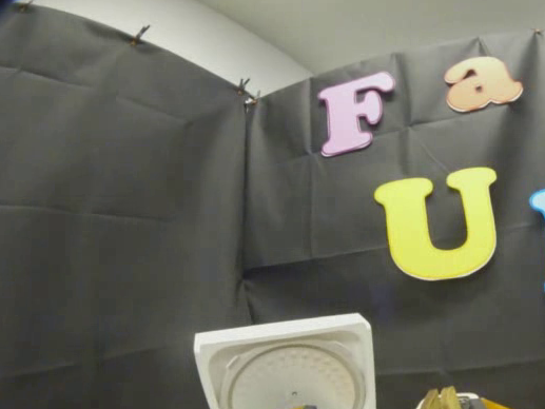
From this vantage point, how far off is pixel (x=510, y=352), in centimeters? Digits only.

60.9

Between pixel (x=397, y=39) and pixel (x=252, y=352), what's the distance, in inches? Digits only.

119.9

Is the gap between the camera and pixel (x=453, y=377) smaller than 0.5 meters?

No.

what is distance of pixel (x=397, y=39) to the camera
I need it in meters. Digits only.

2.546

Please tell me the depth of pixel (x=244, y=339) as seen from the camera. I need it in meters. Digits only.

0.409

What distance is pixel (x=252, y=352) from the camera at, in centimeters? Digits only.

42.1

